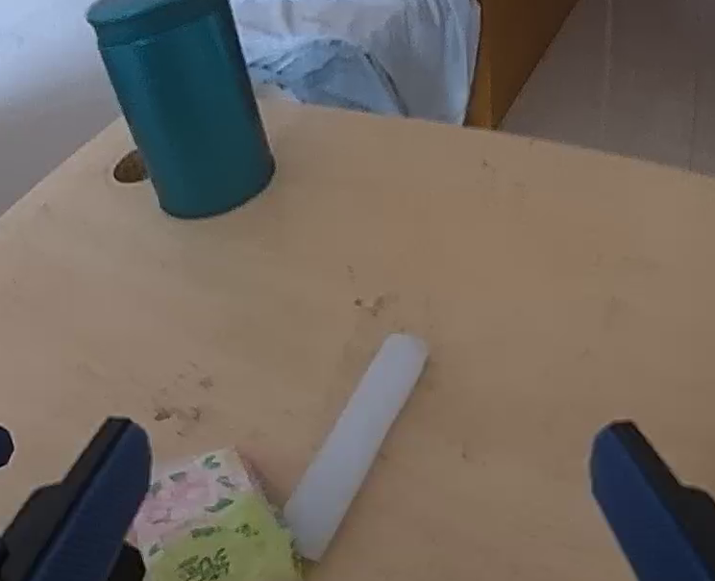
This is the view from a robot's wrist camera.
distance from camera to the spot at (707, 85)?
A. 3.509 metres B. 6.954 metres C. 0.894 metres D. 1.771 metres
D.

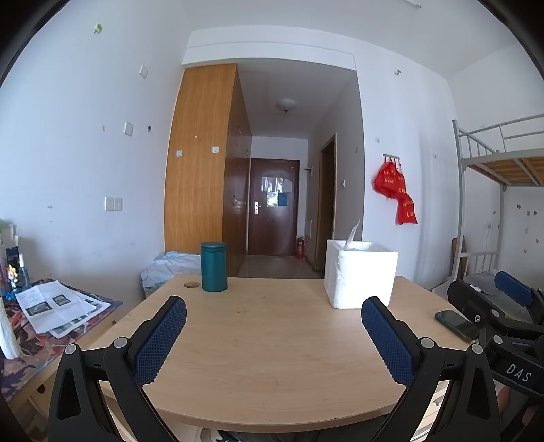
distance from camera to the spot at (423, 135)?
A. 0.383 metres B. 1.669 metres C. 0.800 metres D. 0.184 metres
B.

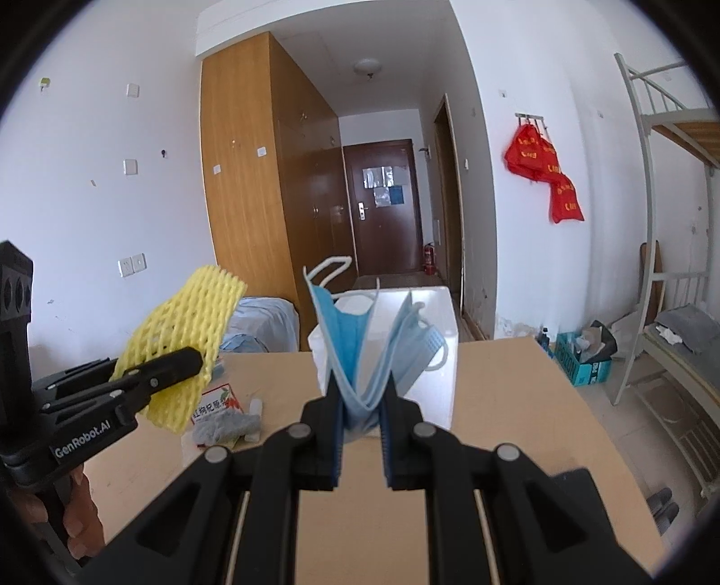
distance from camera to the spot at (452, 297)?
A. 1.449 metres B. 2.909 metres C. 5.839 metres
B.

